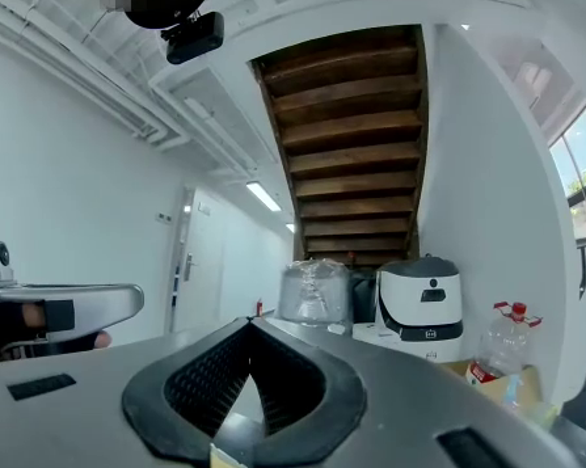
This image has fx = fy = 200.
Determine whether the spot at column 169, row 328 is positioned at a distance of less than 0.9 m from the camera. True or false?
false
How far apart, point to point, are the spot at column 268, row 277 and the spot at column 359, row 157 (meters)? Number only.
3.67
In three-dimensional space, how far apart are the spot at column 287, row 135 and the spot at column 279, row 101 (meters)? Number only.
0.30
What's the camera's distance to the spot at column 350, row 165 (meters)? Number only.
1.71
Range to the spot at column 279, row 101 (meters)? Number only.
1.43
What distance separates the spot at column 210, row 220 from the camera (meters)? Number only.
2.58
Identify whichever of the spot at column 287, row 135 and the spot at column 268, row 277 lies farther from the camera.
spot at column 268, row 277
